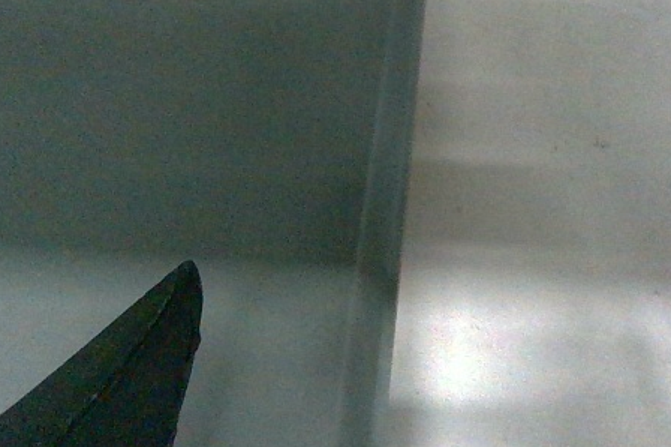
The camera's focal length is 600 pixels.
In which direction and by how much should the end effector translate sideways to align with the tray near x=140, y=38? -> 7.8 centimeters left
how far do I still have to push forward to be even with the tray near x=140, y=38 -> 7.9 centimeters
